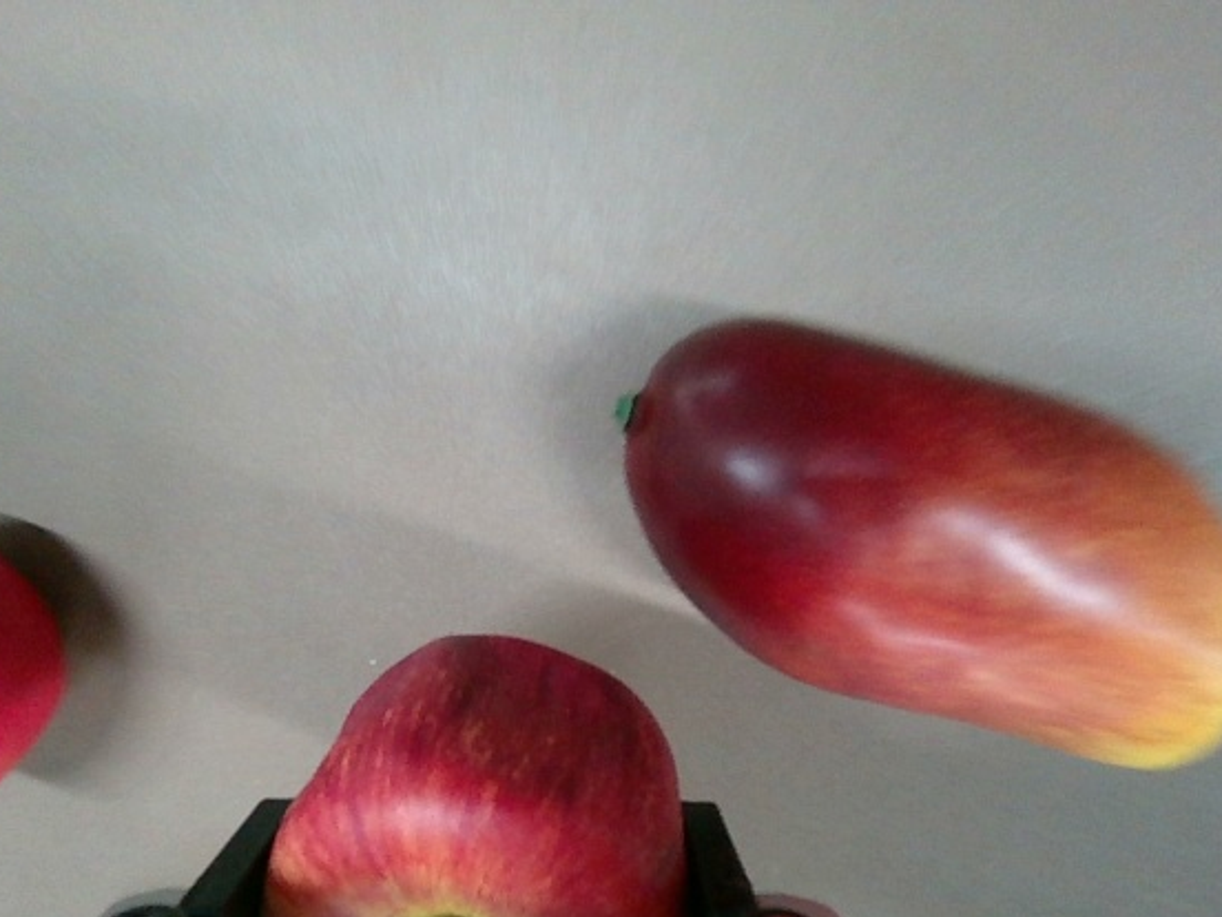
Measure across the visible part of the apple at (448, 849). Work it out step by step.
Physical size ~ 6.2 cm
Edge pixels: (273, 849), (682, 849)
Apparent size = 682 - 273 = 409 px
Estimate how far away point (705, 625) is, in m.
0.206
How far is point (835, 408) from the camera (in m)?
0.140
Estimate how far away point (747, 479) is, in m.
0.145
